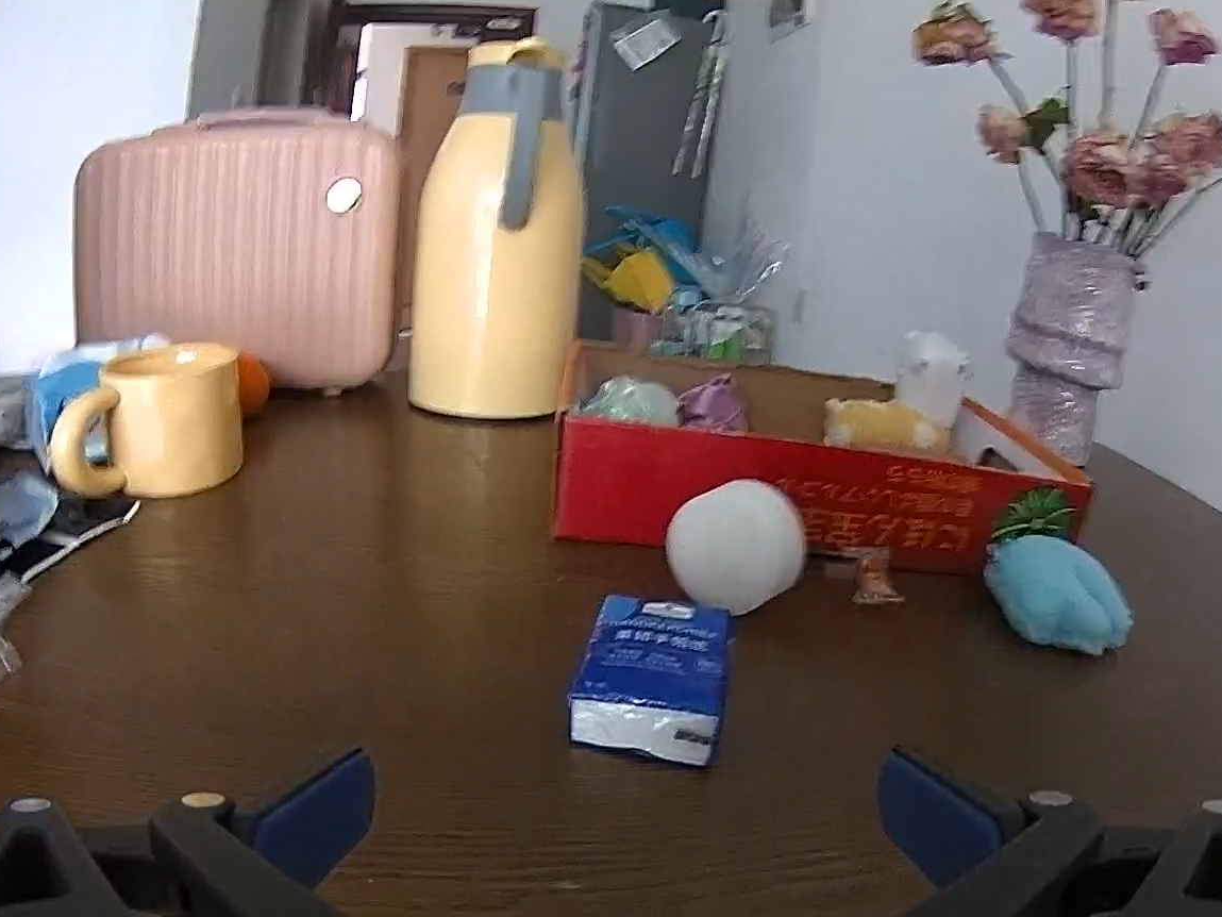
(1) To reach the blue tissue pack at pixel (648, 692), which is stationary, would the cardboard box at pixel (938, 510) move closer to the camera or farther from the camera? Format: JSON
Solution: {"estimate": "closer"}
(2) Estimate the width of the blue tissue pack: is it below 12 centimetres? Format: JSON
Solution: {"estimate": true}
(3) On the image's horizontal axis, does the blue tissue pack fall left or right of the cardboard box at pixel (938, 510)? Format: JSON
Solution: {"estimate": "left"}
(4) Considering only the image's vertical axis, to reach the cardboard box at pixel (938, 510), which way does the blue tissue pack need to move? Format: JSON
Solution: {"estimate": "up"}
